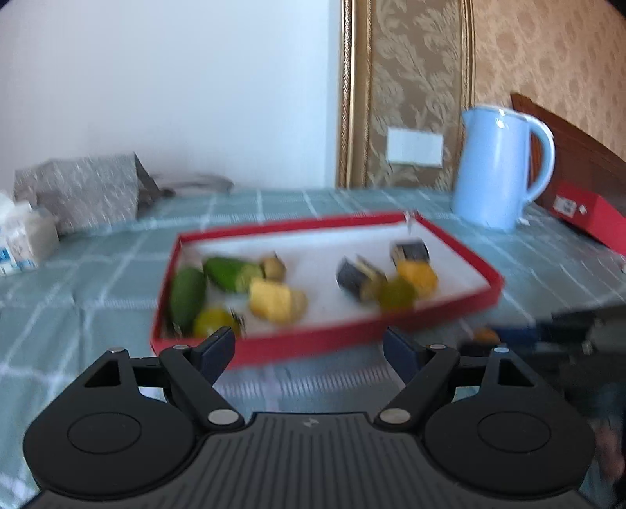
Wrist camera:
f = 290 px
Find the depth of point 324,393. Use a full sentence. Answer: Measured from the camera, point 324,393 is 18.3 centimetres away.
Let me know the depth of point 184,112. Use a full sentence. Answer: Seen from the camera, point 184,112 lies at a depth of 63.6 centimetres.
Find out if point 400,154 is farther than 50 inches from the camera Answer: No.
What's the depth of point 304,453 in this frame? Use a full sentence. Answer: From where the picture was taken, point 304,453 is about 4.9 centimetres away.
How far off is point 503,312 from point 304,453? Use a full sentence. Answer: Measured point to point, point 304,453 and point 503,312 are 29.5 centimetres apart.
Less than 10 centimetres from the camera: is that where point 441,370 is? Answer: Yes.
